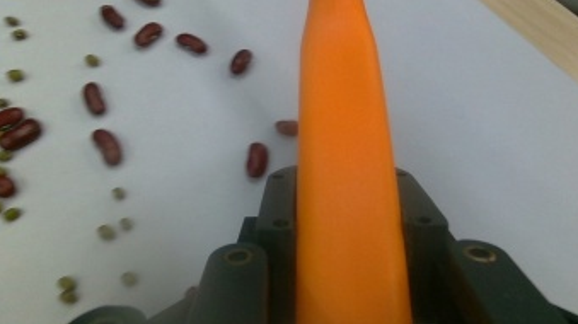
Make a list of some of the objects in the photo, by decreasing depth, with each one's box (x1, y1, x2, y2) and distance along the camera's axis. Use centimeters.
1. red kidney bean: [176, 32, 208, 55]; 17.6 cm
2. red kidney bean: [101, 5, 124, 29]; 17.5 cm
3. red kidney bean: [230, 49, 252, 75]; 17.5 cm
4. red kidney bean: [135, 22, 164, 48]; 17.3 cm
5. red kidney bean: [275, 119, 298, 136]; 16.4 cm
6. red kidney bean: [82, 82, 106, 116]; 15.2 cm
7. red kidney bean: [246, 142, 268, 177]; 15.1 cm
8. red kidney bean: [92, 130, 123, 167]; 14.4 cm

